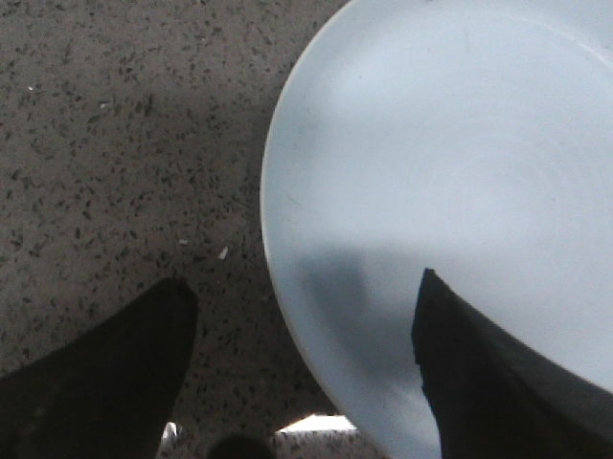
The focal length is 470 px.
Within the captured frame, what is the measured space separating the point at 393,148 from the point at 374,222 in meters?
0.029

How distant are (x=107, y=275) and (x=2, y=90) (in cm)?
7.4

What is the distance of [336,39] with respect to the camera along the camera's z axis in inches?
6.42

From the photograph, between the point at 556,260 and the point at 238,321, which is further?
the point at 556,260

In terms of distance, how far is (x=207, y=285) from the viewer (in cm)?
16.1

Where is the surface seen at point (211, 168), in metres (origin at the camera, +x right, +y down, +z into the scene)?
(-0.034, -0.014, 0.168)

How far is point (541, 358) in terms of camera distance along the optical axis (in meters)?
0.082

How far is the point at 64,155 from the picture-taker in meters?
0.162

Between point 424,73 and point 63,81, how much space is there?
13.2 centimetres

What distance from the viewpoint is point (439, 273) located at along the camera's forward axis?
17.3 cm

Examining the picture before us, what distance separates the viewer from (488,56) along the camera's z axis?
18.6 cm

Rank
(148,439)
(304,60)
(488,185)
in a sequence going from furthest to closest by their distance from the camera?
1. (488,185)
2. (304,60)
3. (148,439)

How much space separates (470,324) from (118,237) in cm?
11.8

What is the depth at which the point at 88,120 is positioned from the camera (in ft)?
0.542

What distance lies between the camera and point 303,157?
16.1 cm

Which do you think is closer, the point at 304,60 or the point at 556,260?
the point at 304,60

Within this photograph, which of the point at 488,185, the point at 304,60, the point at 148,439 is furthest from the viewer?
the point at 488,185

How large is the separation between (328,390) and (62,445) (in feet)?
0.295

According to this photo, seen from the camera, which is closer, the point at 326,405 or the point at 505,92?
the point at 326,405

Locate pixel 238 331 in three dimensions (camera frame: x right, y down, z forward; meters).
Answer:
(-0.023, 0.042, 0.160)

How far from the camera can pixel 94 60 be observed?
0.556 feet

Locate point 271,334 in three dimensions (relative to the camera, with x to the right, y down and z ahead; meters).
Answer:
(-0.012, 0.044, 0.162)

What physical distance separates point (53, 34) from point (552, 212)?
196mm
